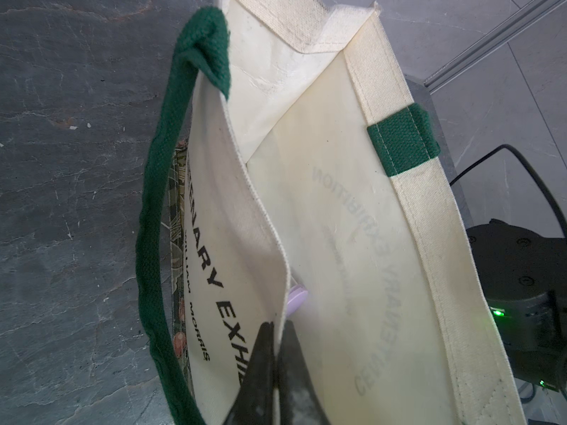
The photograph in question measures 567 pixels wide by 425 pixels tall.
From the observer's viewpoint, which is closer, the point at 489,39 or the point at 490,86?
the point at 489,39

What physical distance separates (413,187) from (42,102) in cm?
36.8

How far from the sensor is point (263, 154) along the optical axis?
272mm

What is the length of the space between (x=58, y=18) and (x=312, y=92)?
32.5 centimetres

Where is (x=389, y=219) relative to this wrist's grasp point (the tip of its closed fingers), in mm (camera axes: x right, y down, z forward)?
(87, -43, 97)

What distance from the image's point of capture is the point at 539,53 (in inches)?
22.05

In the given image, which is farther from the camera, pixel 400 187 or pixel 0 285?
pixel 0 285

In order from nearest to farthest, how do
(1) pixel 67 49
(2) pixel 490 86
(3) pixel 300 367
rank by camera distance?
(3) pixel 300 367, (1) pixel 67 49, (2) pixel 490 86

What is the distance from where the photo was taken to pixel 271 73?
16.0cm

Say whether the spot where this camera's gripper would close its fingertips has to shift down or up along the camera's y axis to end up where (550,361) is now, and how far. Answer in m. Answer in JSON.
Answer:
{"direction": "down", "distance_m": 0.042}

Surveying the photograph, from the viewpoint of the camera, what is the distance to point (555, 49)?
542 mm

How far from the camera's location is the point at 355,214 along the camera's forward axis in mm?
214

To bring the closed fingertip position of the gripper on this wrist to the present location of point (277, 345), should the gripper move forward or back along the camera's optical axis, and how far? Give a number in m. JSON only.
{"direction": "back", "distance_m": 0.021}

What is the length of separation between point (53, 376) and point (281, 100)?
0.969 feet

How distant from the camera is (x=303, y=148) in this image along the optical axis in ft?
0.738

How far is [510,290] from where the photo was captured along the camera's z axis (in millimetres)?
142

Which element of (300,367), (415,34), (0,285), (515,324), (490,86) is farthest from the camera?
(490,86)

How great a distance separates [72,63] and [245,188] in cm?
33.1

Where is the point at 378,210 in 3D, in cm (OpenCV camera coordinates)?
(7.8, -0.2, 19.6)

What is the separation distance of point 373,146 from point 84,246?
0.930ft

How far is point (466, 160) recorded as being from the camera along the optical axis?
0.693 meters

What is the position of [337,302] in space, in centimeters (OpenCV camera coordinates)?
(5.5, 8.5, 24.5)

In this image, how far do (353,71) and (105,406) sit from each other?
0.336 metres

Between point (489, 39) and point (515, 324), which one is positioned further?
point (489, 39)

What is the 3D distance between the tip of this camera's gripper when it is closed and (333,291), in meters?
0.163

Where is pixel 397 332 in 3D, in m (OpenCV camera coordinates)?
(0.092, 0.091, 0.198)

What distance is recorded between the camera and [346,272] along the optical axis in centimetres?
23.7
